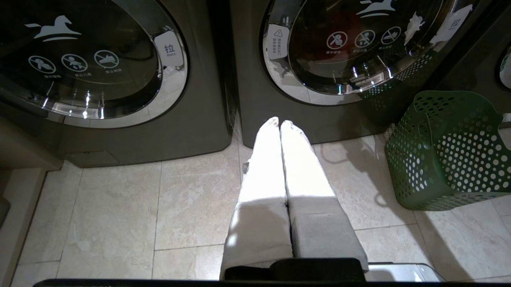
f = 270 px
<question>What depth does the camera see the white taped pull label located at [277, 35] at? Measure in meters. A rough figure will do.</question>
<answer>The camera is 0.64 meters from the white taped pull label located at [277, 35].</answer>
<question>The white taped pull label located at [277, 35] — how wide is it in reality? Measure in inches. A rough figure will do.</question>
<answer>roughly 2 inches</answer>
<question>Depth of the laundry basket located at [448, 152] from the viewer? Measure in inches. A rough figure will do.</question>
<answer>I'd say 41 inches.</answer>
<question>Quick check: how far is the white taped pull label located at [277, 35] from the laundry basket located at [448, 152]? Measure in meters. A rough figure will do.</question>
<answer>That's roughly 0.88 meters.</answer>
